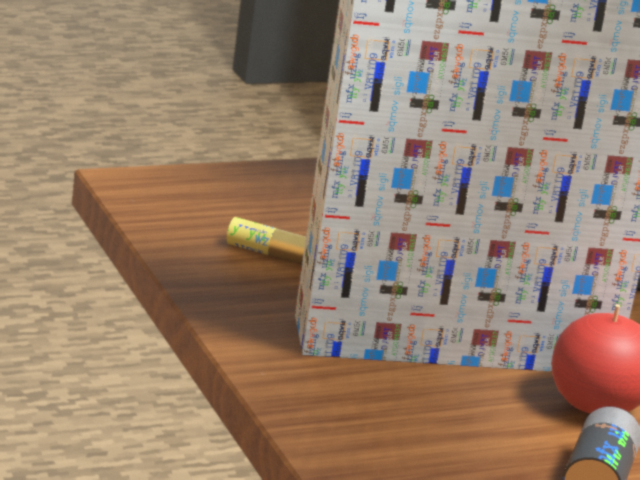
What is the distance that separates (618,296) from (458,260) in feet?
0.336

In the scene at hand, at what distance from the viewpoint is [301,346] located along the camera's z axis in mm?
1217

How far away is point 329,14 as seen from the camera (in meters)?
3.953

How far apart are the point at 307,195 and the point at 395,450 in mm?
337

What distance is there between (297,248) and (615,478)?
0.312 m

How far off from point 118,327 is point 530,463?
6.248 ft

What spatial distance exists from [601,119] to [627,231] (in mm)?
75

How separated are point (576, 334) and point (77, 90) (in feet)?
8.944

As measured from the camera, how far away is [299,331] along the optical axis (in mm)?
1230

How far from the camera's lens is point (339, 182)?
1163mm

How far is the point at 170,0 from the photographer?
4.344 m

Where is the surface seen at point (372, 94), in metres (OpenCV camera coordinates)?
(0.030, -0.082, 1.141)

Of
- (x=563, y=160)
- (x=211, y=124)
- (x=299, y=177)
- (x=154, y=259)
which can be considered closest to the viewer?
(x=563, y=160)

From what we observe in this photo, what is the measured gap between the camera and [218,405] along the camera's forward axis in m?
1.187

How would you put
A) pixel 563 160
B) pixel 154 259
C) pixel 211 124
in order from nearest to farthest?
pixel 563 160 < pixel 154 259 < pixel 211 124

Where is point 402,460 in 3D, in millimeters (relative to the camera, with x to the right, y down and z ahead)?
(46, 122, 1117)

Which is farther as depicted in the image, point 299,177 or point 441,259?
point 299,177

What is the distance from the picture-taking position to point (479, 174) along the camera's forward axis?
117.0cm

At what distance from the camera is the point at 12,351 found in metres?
2.885

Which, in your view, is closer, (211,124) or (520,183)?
(520,183)

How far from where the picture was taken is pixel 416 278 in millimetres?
1195

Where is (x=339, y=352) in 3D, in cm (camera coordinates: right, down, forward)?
(1.2, 6.7, 121.2)

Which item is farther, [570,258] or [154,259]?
[154,259]
